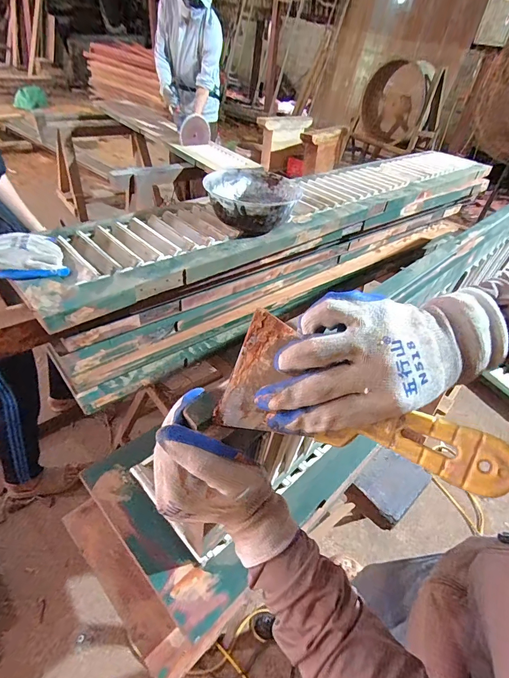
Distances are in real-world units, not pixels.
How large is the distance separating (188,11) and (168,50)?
208 millimetres

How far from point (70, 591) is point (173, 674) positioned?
872mm

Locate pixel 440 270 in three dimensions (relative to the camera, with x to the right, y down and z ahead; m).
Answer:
(0.272, -0.100, 0.524)

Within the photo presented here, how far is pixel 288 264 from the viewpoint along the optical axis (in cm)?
100.1

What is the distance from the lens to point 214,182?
82.8 centimetres

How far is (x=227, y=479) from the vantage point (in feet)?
0.85

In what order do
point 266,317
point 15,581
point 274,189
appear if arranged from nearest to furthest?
point 266,317 → point 274,189 → point 15,581

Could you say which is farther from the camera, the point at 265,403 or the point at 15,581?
the point at 15,581

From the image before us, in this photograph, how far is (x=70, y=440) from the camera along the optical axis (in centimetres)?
143.1

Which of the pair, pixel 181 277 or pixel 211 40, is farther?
pixel 211 40

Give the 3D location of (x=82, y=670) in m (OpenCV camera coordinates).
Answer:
(-0.465, 0.899, 0.950)

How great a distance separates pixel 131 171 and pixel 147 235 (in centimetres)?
121.2

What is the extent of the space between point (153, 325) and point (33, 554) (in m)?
0.94

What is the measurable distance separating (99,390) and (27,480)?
745 mm

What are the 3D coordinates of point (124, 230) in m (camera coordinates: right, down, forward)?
(-0.267, -0.221, 0.748)

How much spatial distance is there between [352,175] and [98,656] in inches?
63.53

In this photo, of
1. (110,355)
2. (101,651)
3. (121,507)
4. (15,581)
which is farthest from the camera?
(15,581)

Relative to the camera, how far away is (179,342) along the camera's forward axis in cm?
85.8

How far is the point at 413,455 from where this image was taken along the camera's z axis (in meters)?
0.23

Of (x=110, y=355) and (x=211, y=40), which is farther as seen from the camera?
(x=211, y=40)

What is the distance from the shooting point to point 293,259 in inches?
39.27

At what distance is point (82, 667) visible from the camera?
95.7cm

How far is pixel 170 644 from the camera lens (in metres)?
0.46
